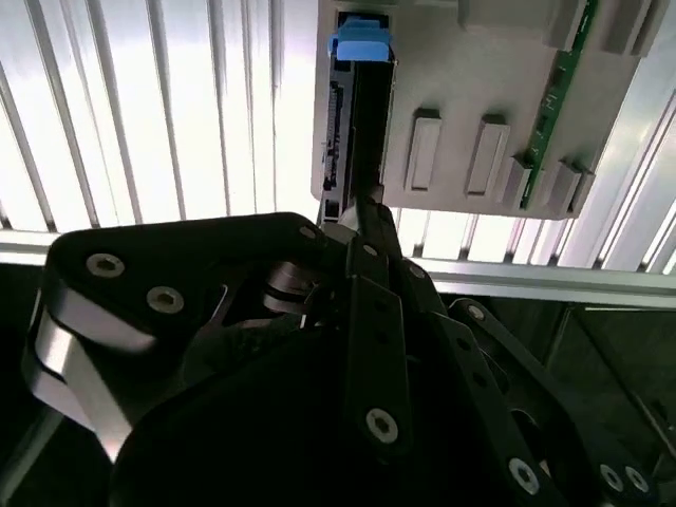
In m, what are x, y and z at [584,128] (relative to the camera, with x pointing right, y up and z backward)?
(0.175, 0.087, -0.292)

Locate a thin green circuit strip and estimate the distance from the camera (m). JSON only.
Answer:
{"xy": [554, 95], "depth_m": 0.268}

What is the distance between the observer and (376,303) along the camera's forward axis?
9.5 centimetres

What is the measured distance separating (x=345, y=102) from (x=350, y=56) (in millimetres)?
19

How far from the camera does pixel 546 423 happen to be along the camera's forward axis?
9.6 centimetres

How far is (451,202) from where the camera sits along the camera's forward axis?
326 millimetres

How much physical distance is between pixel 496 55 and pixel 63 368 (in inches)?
11.34

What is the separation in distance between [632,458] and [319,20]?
0.272 meters

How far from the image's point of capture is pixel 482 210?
0.330 metres

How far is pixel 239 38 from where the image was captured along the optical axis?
277 millimetres

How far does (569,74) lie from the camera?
25.2 centimetres

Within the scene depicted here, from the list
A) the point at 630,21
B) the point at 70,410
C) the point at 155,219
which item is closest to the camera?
the point at 70,410

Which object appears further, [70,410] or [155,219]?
[155,219]

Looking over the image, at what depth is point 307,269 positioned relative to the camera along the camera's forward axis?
11.0cm

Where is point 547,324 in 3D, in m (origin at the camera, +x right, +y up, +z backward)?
(0.700, -0.245, -1.382)

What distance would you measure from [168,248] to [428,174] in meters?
0.250

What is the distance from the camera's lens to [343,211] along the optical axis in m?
0.167

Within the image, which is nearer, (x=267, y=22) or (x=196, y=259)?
(x=196, y=259)
